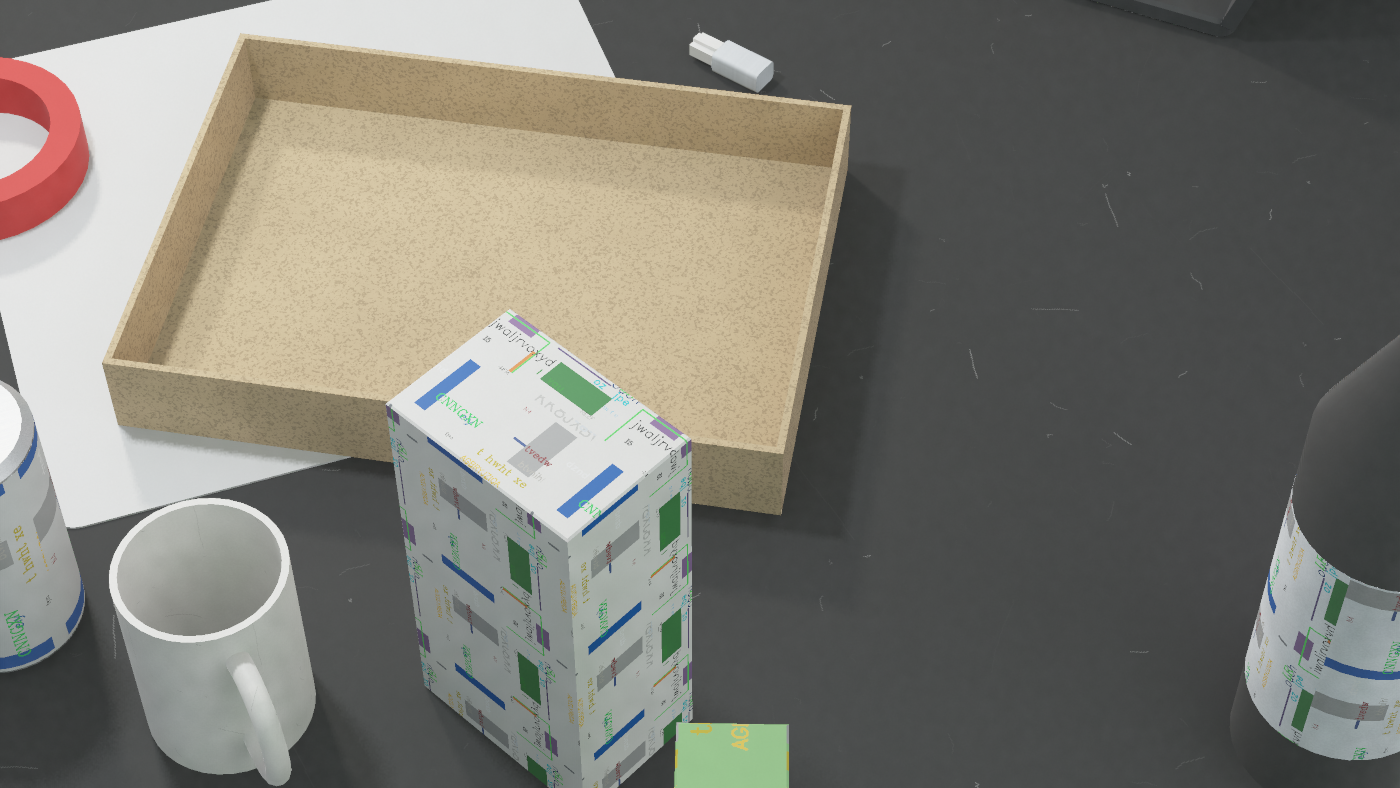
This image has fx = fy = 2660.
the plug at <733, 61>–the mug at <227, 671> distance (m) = 0.5
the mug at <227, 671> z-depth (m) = 1.0
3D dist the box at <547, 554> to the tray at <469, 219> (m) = 0.4
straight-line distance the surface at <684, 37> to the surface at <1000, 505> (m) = 0.3
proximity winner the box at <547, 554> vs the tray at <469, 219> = box
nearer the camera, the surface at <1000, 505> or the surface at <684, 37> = surface at <1000, 505>
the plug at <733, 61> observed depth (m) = 1.3
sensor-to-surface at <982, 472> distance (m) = 1.2
